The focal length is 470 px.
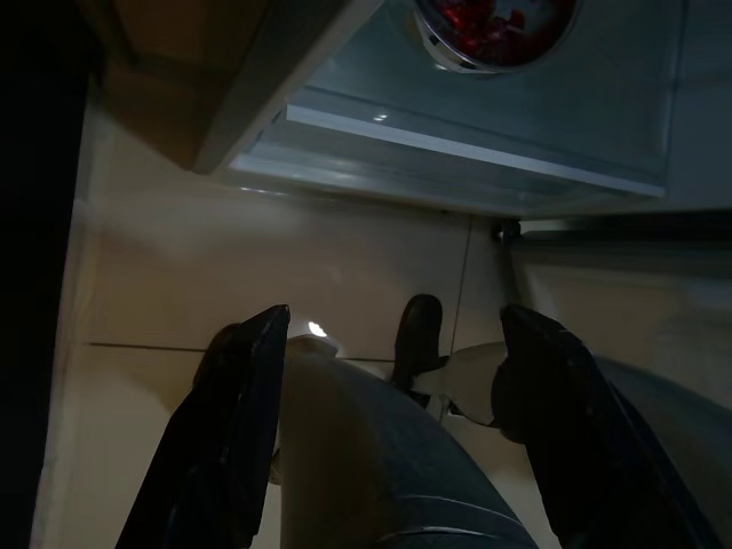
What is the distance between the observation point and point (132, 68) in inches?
23.19

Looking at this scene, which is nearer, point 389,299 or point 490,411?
point 490,411

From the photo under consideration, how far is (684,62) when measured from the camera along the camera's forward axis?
21.45 inches

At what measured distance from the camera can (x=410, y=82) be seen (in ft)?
1.39

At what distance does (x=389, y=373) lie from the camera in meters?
0.77

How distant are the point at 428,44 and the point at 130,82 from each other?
1.393 feet

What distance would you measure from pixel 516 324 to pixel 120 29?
0.59 metres

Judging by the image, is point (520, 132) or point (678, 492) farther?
point (520, 132)

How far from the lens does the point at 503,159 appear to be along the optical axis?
1.501ft

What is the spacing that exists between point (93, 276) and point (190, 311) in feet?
0.42

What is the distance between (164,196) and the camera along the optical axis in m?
0.63

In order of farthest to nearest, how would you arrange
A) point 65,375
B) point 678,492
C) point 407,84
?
point 65,375, point 407,84, point 678,492

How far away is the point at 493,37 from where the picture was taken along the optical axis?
38.7 centimetres

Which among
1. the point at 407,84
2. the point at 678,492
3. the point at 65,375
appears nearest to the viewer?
the point at 678,492

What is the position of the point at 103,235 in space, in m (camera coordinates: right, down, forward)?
(-0.345, -0.051, 0.604)

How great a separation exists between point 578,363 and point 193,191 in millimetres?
635

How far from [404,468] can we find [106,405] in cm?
59.1

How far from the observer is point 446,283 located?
2.622ft

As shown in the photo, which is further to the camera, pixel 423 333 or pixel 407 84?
pixel 423 333

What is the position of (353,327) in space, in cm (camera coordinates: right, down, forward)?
(-2.5, 8.4, 73.6)

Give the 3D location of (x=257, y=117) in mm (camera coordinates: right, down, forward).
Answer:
(-74, -104, 310)

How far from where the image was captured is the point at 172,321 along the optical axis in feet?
2.11

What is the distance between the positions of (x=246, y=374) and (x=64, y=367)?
64.4 centimetres
